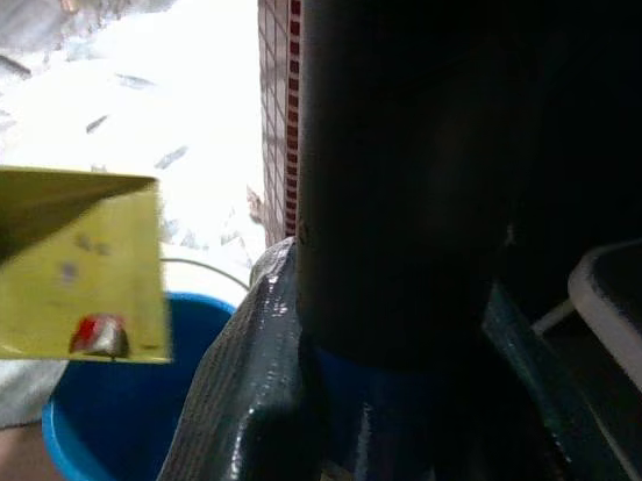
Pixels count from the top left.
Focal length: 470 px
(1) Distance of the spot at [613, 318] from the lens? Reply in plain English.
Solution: The distance between the lens and the spot at [613, 318] is 20.3 inches.
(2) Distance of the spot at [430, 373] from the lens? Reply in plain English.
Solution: The distance between the lens and the spot at [430, 373] is 2.4 inches.
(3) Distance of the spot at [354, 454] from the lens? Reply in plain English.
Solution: The distance between the lens and the spot at [354, 454] is 2.7 inches.
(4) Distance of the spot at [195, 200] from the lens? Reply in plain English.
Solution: The distance between the lens and the spot at [195, 200] is 45.2 inches.
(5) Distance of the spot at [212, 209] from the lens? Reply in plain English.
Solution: The distance between the lens and the spot at [212, 209] is 44.4 inches.
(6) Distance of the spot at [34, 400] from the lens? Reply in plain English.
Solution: The distance between the lens and the spot at [34, 400] is 32.7 inches.
